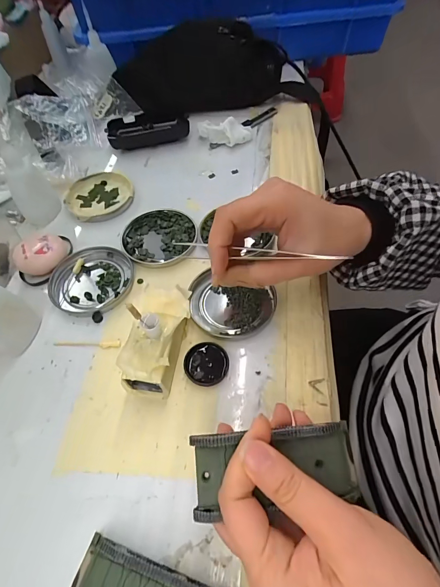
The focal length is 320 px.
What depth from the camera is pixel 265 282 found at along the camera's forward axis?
242 millimetres

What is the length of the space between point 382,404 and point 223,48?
49.6 cm

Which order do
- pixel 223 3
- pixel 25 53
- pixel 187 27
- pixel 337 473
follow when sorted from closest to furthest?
pixel 337 473 < pixel 187 27 < pixel 223 3 < pixel 25 53

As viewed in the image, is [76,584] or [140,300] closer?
[76,584]

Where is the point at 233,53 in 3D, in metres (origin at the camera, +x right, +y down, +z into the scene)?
(0.019, -0.340, 0.459)

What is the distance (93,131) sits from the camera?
459 millimetres

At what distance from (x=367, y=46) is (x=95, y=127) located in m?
0.517

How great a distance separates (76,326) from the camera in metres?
0.294

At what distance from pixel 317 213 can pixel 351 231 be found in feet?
0.117

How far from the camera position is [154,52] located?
530mm

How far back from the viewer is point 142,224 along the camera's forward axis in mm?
358

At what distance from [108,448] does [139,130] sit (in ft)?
1.369

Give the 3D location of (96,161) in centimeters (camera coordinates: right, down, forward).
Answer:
(-16.7, -17.9, 43.7)

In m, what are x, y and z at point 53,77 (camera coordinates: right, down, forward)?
(-0.324, -0.421, 0.630)

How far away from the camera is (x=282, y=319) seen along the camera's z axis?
0.935 feet

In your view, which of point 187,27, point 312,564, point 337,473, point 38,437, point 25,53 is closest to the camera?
point 312,564

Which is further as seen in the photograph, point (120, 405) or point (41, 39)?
point (41, 39)

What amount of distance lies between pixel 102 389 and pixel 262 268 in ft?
0.521

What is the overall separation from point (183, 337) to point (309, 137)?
0.360 meters

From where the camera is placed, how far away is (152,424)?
0.792ft

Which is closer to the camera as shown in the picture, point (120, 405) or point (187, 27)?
point (120, 405)

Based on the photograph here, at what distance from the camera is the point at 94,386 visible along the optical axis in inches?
10.23

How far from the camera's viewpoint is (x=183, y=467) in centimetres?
22.3
